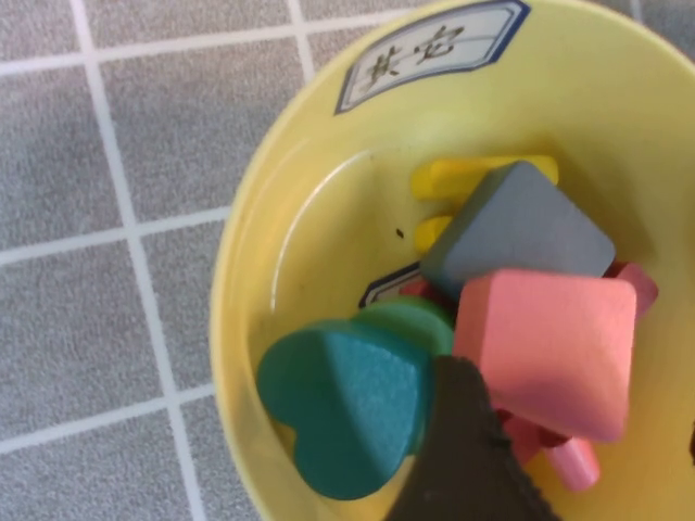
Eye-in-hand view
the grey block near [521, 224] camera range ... 14.0 centimeters
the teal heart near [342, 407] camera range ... 13.1 centimeters
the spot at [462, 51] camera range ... 13.5 centimeters
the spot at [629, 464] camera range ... 14.6 centimeters
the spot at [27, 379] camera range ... 14.2 centimeters
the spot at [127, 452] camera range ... 14.7 centimeters
